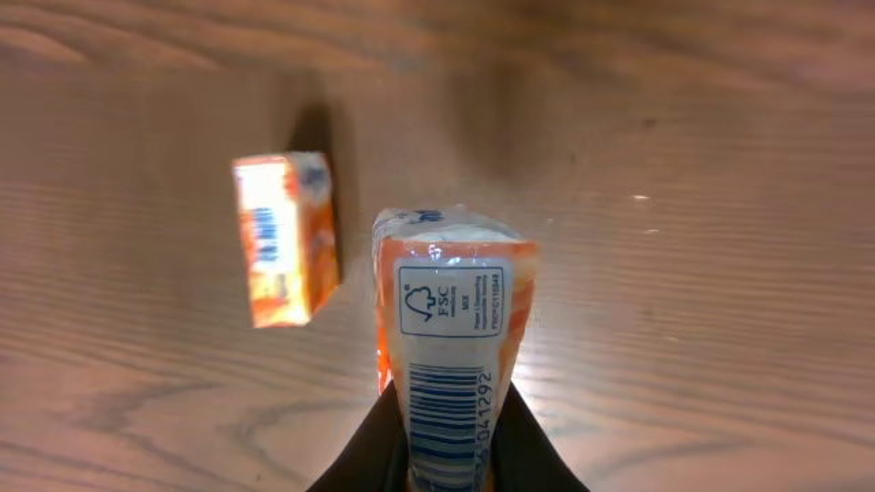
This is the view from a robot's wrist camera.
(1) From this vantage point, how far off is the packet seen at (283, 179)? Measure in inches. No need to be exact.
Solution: About 7 in.
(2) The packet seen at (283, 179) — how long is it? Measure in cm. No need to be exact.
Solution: Somewhere around 7 cm.
